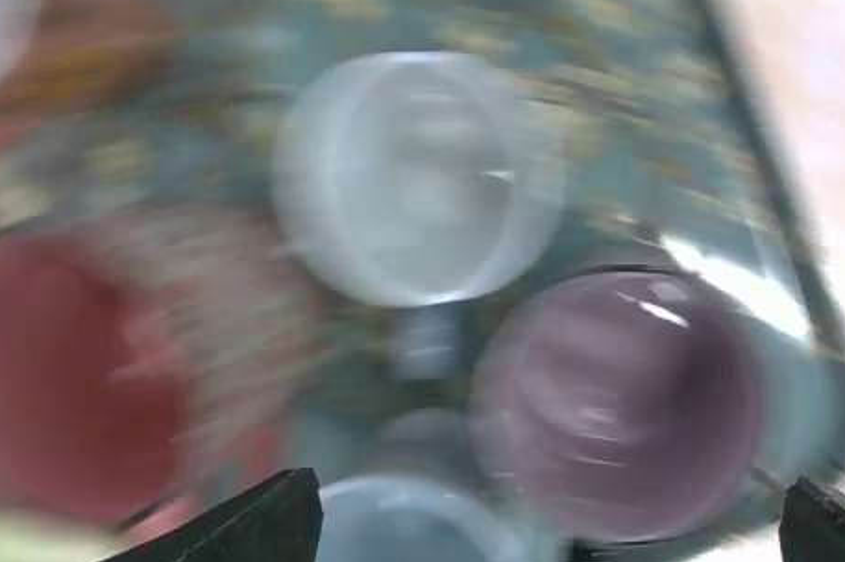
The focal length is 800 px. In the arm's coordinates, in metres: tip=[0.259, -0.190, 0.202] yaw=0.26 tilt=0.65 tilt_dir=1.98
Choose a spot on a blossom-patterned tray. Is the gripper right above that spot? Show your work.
Blossom-patterned tray: pixel (596, 19)
Where the gripper would land: (589, 342)
Error right in the picture ≈ 0.001 m
Error up in the picture ≈ 0.120 m
Picture right, in the arm's axes = (cos(yaw), sin(yaw)) = (cos(0.26), sin(0.26)) = (0.966, 0.257)
Picture up, in the arm's axes = (-sin(yaw), cos(yaw)) = (-0.257, 0.966)
Move = error right * picture right + error up * picture up = 0.001 * (0.966, 0.257) + 0.120 * (-0.257, 0.966) = (-0.030, 0.116) m
New position = tip + move = (0.259, -0.190) + (-0.030, 0.116) = (0.229, -0.074) m
Distance to move = sqrt((-0.030)^2 + 0.116^2) = 0.120 m
Lined up (within 0.02 m)? 0.120 >= 0.02, so no
